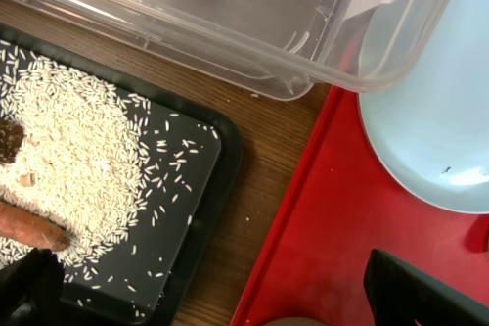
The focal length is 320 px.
The pale blue plate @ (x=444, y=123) is located 0.218 metres from the end effector's fingertips.
